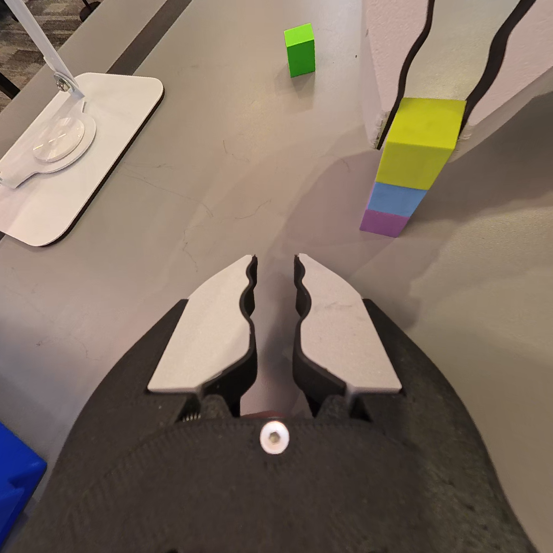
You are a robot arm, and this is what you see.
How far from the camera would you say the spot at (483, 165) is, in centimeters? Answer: 16.4 centimeters
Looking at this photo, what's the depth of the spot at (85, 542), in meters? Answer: 0.037 meters
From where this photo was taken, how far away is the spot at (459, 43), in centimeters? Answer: 20.4 centimeters
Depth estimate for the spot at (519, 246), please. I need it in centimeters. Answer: 14.3 centimeters
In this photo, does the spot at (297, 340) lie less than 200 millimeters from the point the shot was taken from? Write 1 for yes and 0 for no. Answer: 1
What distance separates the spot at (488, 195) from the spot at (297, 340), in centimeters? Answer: 17.6 centimeters
